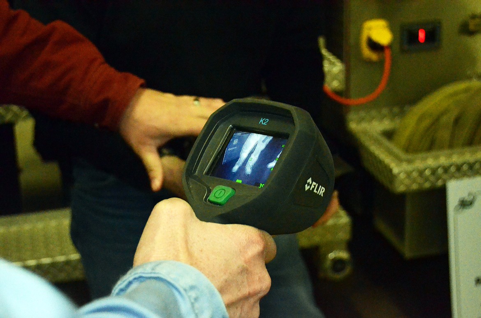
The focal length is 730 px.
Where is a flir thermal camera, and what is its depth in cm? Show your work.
Position in the image: (259, 167)
Edges: (187, 159), (333, 178)
Apparent span = √((333 − 187)² + (178 − 159)²) = 147 px
Actual span ≈ 12.0 cm
Depth = focal length × actual span ÷ apparent span = 730 × 12.0 ÷ 147 = 59.6 cm
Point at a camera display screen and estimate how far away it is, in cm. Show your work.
Position in the image: (248, 157)
Edges: (210, 173), (286, 141)
Apparent span = √((286 − 210)² + (173 − 141)²) = 82 px
Actual span ≈ 6.9 cm
Depth = focal length × actual span ÷ apparent span = 730 × 6.9 ÷ 82 = 61.4 cm
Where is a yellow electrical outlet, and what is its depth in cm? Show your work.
Position in the image: (376, 36)
Edges: (368, 61), (380, 19)
Apparent span = √((380 − 368)² + (61 − 19)²) = 44 px
Actual span ≈ 6.8 cm
Depth = focal length × actual span ÷ apparent span = 730 × 6.8 ÷ 44 = 112.8 cm
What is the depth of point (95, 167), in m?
0.840
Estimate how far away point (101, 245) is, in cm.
84.7
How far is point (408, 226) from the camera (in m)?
1.202
